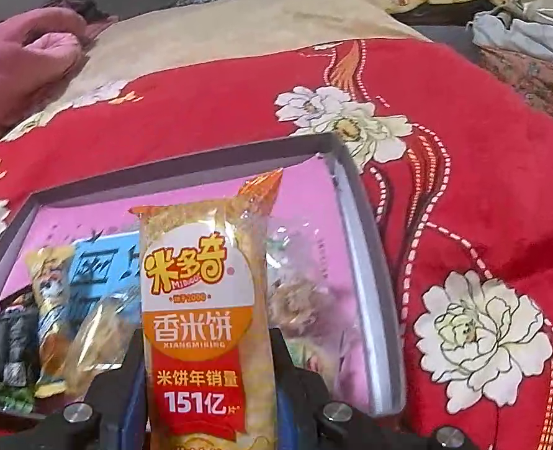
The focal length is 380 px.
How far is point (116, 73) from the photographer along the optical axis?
765mm

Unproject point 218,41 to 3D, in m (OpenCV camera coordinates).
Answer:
(-0.115, -0.411, 0.780)

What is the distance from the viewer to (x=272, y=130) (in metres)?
0.394

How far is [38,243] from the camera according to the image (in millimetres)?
305

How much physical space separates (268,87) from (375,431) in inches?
18.27

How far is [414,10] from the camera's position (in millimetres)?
1291

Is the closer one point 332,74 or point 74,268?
point 74,268

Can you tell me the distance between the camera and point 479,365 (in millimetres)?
181

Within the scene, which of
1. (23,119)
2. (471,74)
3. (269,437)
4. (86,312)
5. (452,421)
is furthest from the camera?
(23,119)

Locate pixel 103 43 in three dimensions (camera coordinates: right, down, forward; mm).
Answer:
(-605, -680, 1186)

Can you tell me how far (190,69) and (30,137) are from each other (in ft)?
0.965

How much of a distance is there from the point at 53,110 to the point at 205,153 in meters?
0.485

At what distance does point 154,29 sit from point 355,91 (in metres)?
0.992

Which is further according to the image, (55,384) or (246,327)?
(55,384)

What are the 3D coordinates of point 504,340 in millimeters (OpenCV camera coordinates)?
(133, 62, 182)

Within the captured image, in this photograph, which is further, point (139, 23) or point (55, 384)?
point (139, 23)

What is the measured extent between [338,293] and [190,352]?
142 millimetres

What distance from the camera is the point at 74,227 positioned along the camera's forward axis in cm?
31.6

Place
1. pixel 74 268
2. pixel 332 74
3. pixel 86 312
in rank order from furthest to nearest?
pixel 332 74
pixel 74 268
pixel 86 312

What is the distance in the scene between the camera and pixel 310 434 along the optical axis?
7.4 cm

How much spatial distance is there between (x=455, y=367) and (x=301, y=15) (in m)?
0.912

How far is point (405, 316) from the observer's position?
210 mm

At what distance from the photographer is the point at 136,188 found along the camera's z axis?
331 mm
